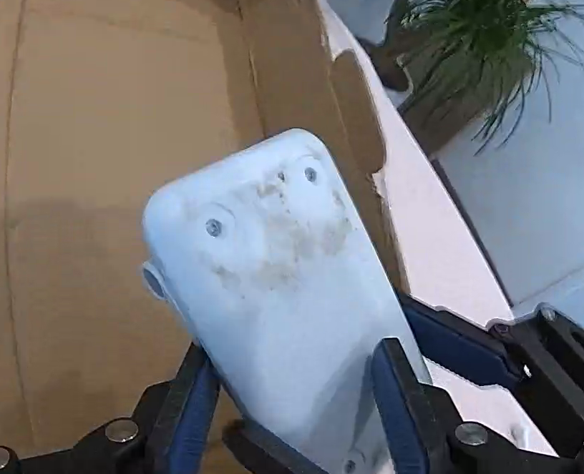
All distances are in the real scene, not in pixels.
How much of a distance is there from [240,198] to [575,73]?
1564 millimetres

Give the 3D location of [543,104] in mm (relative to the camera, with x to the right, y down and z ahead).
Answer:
(879, -460, 1328)

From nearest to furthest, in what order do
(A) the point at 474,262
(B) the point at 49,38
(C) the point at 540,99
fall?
(B) the point at 49,38 < (A) the point at 474,262 < (C) the point at 540,99

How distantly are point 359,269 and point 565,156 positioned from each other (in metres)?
1.565

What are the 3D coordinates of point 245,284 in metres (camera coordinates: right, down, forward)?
(-0.011, 0.012, 0.110)

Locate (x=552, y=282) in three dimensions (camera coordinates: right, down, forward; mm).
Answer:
(1006, 179, 1508)

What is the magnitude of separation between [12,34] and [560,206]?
1.658 metres

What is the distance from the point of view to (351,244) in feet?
0.411

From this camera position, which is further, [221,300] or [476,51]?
[476,51]

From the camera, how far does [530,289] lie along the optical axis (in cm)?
157.6

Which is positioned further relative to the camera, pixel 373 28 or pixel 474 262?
pixel 373 28

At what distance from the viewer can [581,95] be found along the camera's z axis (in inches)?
48.22

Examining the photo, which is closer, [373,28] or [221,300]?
[221,300]

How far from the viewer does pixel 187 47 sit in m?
0.285

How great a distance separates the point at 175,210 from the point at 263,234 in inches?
0.92

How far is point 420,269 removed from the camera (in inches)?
17.37

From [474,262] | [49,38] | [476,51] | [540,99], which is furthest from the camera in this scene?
[540,99]

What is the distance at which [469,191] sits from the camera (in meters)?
1.652

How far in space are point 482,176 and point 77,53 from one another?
5.296 ft

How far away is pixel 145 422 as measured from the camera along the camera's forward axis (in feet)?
0.272

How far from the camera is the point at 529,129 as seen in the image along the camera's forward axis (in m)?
1.394

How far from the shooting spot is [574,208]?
4.508 ft

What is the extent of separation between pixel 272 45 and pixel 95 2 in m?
0.132
